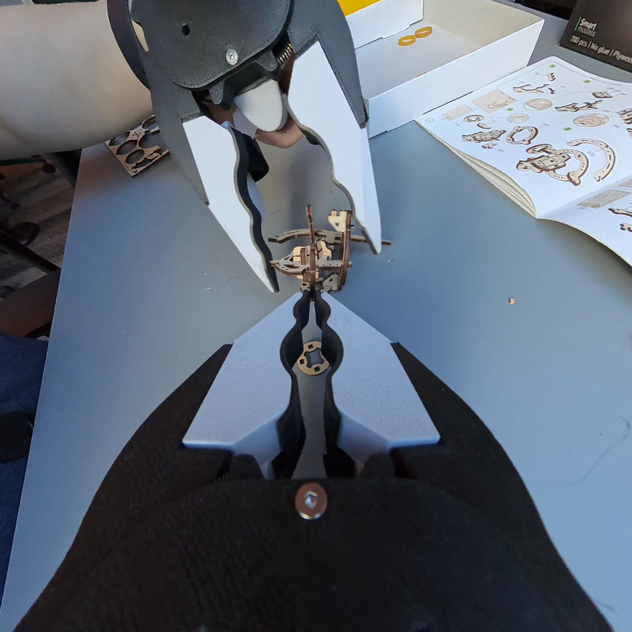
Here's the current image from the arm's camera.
Find the depth of pixel 22,168. Answer in millimetres.
Answer:
2007 mm from the camera.
depth of pixel 144,321 relative to pixel 333,111, how much more
Answer in millimetres.
Answer:
The gap is 81 mm.
What's the distance to pixel 280,46 from the camera position, in millimetres?
Answer:
Roughly 128 mm from the viewpoint.
From the camera's point of view, is pixel 200,454 more than 30 mm away? (Y/N)
Answer:
Y
What is the true 3D distance from pixel 150,81 to pixel 200,454, in millimetres?
Answer:
The distance is about 176 mm.
Tell me the distance between the camera and pixel 150,81. Answer in millimetres.
Answer:
Close to 134 mm.
What is the Euclidean distance between pixel 22,168 and pixel 380,42, in millimetres?
Answer:
~2947 mm
